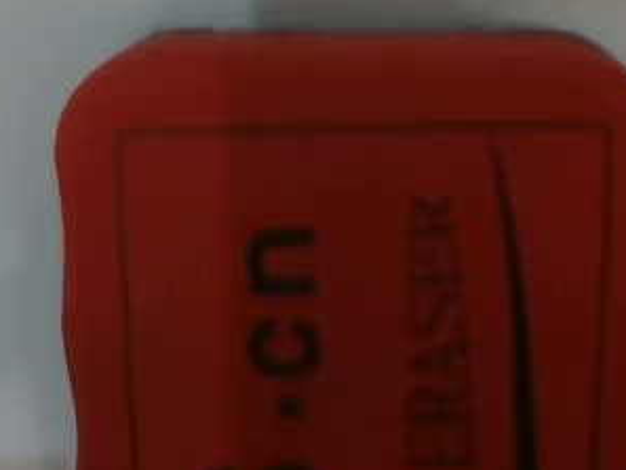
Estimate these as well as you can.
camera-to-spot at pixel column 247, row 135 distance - 10.9 centimetres.
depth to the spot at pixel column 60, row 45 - 12.9 centimetres.
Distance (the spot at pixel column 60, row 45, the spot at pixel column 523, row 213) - 5.0 centimetres.
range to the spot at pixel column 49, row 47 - 12.9 centimetres.
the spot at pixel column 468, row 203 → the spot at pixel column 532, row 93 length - 1.1 centimetres.
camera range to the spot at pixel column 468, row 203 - 11.0 centimetres.
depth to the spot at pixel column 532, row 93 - 10.9 centimetres.
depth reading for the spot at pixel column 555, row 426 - 11.3 centimetres.
